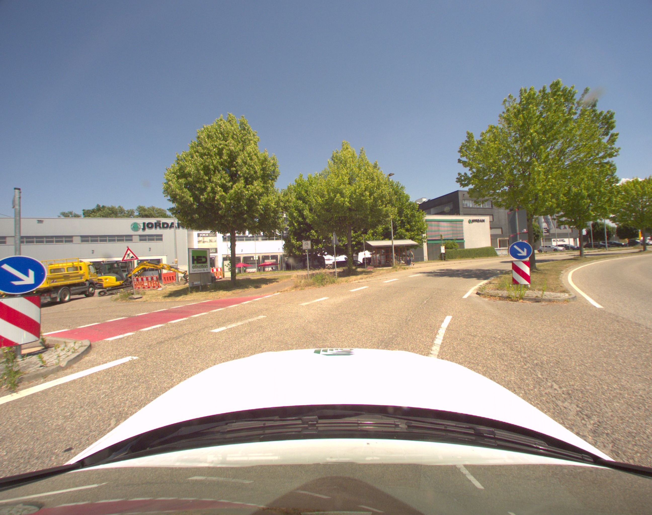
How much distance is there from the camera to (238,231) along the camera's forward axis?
17018 mm

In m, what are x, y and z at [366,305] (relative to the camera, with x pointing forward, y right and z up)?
(7.27, 1.06, -1.47)

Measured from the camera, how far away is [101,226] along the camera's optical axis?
39106 millimetres

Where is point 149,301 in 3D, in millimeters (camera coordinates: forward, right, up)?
(12640, -9391, -2349)

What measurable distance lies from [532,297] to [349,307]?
213 inches

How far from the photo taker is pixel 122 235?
39944 millimetres

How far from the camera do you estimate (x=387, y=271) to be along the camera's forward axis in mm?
18296

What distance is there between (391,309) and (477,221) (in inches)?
1618

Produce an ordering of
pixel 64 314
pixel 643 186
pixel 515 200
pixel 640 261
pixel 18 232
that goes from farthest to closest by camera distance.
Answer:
1. pixel 18 232
2. pixel 643 186
3. pixel 640 261
4. pixel 515 200
5. pixel 64 314

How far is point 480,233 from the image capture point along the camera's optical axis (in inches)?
1590

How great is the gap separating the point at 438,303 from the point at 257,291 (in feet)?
29.8

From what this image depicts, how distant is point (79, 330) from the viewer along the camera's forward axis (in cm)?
648

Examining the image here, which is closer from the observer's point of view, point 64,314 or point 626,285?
point 626,285

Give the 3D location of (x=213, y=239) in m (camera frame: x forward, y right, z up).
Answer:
(48.52, -23.25, 3.21)

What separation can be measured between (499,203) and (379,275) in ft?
25.3

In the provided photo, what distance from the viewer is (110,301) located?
14612 mm

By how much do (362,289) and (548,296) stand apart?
6106mm

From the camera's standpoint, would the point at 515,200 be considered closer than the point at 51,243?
Yes

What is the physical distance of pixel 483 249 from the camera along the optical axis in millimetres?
35218

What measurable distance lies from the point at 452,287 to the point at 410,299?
135 inches

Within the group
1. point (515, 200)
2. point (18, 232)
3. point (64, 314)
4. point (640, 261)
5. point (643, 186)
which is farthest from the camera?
point (18, 232)

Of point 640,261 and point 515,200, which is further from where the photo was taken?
point 640,261

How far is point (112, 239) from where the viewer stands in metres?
39.4
